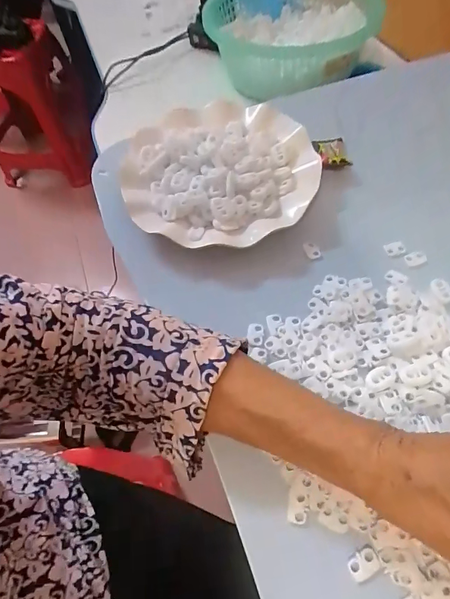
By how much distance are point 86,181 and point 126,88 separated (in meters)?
1.11

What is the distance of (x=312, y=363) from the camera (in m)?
0.29

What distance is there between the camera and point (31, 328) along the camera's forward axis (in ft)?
0.77

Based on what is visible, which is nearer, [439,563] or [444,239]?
[439,563]

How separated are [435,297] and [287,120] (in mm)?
234

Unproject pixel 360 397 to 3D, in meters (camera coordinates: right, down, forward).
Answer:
(0.095, 0.069, 0.277)

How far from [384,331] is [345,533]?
141 millimetres

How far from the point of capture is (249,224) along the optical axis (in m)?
0.35

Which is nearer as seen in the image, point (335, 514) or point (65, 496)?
point (335, 514)

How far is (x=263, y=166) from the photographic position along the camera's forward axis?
1.214ft

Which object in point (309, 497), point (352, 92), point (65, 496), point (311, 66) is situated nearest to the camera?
point (309, 497)

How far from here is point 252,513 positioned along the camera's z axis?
0.809ft

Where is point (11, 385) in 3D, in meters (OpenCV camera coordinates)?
(-0.131, 0.053, 0.241)

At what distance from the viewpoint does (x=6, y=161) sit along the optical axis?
5.456 ft

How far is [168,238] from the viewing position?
338 millimetres

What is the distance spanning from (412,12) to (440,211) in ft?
0.84

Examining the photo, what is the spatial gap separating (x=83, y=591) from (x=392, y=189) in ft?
1.44

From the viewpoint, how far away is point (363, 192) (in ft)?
1.27

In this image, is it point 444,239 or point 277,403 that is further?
point 444,239

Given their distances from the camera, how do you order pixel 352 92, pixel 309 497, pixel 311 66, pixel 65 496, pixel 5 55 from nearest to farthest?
1. pixel 309 497
2. pixel 65 496
3. pixel 352 92
4. pixel 311 66
5. pixel 5 55

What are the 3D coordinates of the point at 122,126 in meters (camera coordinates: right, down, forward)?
(-0.206, -0.351, 0.795)

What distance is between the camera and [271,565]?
0.775 feet

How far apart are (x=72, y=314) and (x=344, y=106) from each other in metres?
0.38
